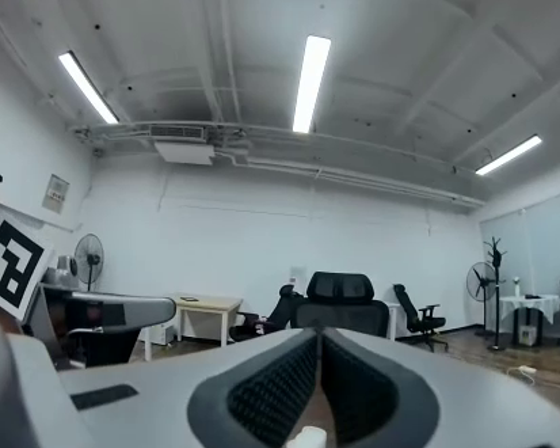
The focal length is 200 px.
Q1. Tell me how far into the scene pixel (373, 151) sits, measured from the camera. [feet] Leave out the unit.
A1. 11.2

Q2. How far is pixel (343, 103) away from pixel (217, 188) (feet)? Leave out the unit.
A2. 7.9

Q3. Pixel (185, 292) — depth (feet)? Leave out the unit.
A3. 9.8

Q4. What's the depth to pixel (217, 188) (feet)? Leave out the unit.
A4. 11.2

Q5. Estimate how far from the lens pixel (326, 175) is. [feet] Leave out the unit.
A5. 10.0

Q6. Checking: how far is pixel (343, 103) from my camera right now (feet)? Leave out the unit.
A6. 9.0

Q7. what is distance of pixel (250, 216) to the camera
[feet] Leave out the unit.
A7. 10.8

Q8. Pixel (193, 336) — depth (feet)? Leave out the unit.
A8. 9.3

